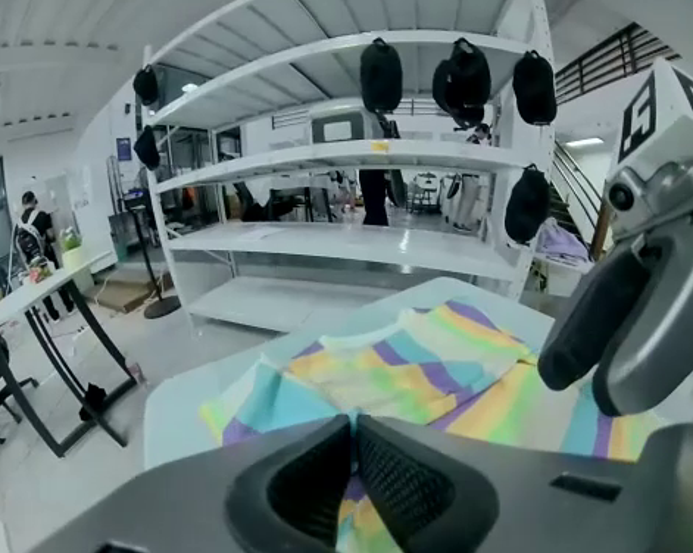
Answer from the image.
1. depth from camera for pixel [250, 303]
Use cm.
143.2
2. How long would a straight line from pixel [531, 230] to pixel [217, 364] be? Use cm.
93.3
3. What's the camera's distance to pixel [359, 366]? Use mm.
240
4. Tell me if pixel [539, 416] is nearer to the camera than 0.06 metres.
nope
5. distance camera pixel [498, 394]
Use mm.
194
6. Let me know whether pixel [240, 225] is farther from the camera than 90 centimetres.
yep
